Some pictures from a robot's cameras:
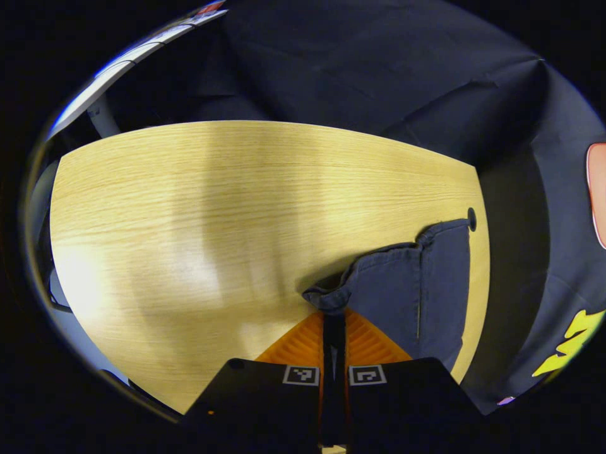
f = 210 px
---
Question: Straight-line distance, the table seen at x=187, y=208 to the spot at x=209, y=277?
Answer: about 6.0 cm

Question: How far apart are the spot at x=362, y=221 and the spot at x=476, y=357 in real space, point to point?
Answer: about 73.0 cm

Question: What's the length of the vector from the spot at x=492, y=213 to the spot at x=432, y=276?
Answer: about 37.5 cm

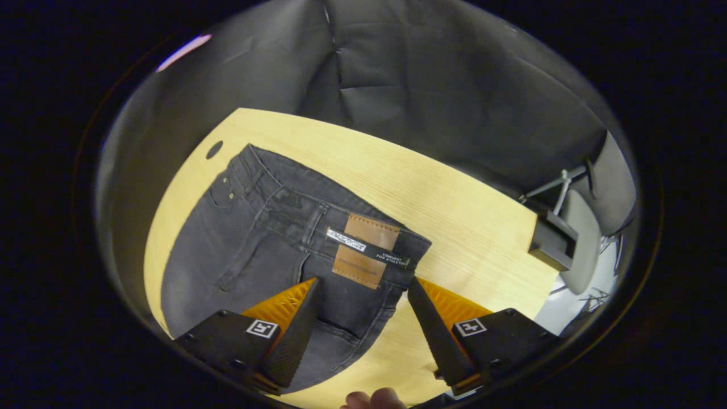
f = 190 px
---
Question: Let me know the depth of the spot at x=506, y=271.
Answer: about 13.1 cm

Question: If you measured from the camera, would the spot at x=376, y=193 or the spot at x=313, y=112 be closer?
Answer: the spot at x=376, y=193

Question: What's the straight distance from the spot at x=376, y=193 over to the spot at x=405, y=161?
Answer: about 6.0 cm

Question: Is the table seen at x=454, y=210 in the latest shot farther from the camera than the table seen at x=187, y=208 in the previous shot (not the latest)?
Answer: yes

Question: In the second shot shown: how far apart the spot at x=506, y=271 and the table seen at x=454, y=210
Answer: about 9.5 cm

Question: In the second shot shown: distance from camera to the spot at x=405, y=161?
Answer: about 20.4 cm

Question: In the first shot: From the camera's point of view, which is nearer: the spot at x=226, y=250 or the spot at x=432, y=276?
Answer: the spot at x=226, y=250

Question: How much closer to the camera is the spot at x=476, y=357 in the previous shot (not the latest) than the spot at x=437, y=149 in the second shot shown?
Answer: 54.7 cm

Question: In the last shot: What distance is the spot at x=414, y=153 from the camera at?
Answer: about 20.8 cm

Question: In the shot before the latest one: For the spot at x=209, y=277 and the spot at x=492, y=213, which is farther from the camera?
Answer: the spot at x=492, y=213

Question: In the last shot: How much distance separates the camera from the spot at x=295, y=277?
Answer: about 15.4 cm

